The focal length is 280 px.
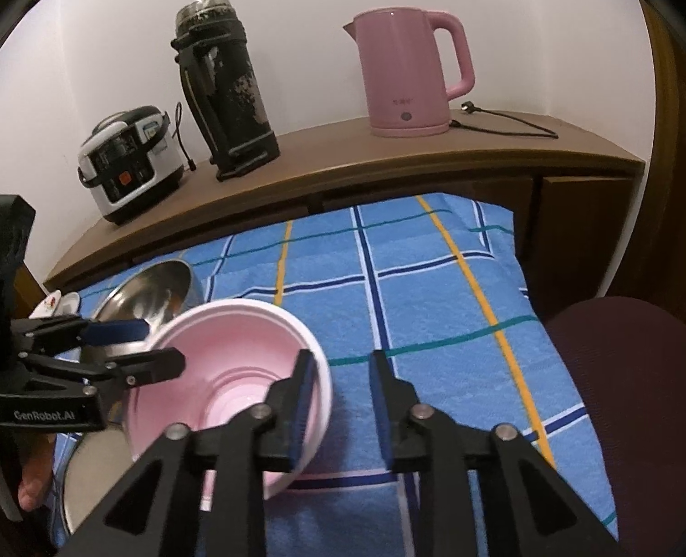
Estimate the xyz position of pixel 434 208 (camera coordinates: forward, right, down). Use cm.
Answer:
(28.7, 10.0, -7.7)

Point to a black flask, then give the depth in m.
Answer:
[225, 95], 0.318 m

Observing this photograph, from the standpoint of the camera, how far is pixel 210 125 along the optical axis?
32.8 cm

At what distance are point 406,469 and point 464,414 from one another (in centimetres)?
8.4

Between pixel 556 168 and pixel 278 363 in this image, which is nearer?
pixel 278 363

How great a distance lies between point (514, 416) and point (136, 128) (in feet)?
2.012

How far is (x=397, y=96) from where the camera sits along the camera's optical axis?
1.159 ft

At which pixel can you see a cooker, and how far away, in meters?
[125,158], 0.340 meters

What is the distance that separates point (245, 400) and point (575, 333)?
15.86 inches

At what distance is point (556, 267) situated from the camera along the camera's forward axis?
42.6cm

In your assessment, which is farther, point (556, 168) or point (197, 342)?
point (556, 168)

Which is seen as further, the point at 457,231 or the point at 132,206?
the point at 132,206

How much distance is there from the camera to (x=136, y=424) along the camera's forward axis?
4.15 inches

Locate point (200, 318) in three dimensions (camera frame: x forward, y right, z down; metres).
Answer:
(0.148, -0.085, 0.023)

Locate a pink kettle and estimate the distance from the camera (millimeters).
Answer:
(412, 72), 326 millimeters

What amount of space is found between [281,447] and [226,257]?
274 mm

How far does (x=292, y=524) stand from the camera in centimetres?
9.9

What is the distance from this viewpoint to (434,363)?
0.159m

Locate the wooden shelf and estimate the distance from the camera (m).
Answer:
[394,155], 0.325 m

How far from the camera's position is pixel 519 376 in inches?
5.33

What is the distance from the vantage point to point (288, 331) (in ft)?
0.460
